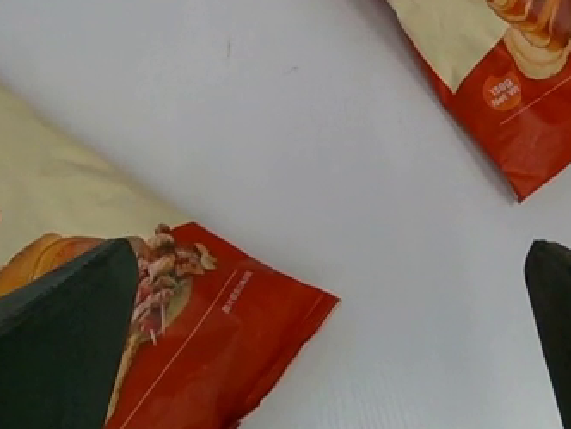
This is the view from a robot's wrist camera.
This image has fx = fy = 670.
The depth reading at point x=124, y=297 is 14.6 cm.
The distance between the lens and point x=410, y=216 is 43.0 cm.
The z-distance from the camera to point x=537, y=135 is 42.5 cm.
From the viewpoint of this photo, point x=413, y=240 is 42.4 cm away.
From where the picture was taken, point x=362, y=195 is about 43.1 cm away.
